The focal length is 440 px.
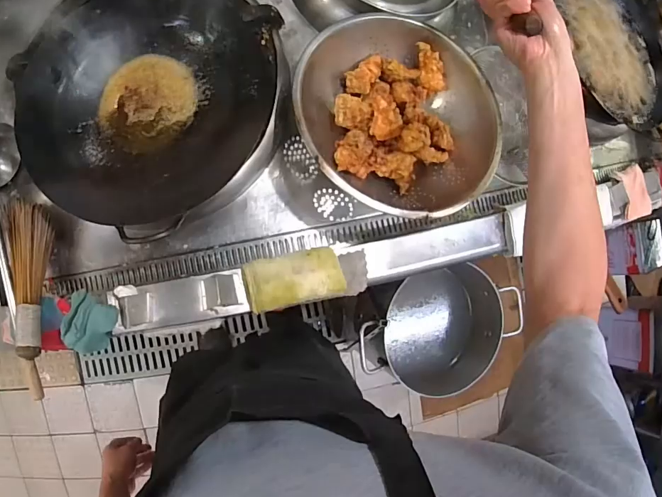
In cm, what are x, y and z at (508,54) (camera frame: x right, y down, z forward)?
(21.1, -20.6, 42.8)

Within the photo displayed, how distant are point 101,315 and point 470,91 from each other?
0.77 m

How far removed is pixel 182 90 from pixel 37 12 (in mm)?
455

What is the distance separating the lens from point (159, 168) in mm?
681

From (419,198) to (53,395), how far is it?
4.836ft

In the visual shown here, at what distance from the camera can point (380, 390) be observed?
164.1 centimetres

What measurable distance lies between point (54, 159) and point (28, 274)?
223 mm

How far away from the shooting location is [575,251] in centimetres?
38.8

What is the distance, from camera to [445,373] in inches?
39.27

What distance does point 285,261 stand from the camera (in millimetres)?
726

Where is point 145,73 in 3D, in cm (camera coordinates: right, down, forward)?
(-32.9, -32.6, 70.7)

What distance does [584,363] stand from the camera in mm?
303

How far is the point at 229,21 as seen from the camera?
2.208ft

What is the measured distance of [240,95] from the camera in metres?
0.67

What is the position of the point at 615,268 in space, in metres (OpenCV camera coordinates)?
(0.996, 0.078, 1.271)

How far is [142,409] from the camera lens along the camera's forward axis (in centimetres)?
139.7
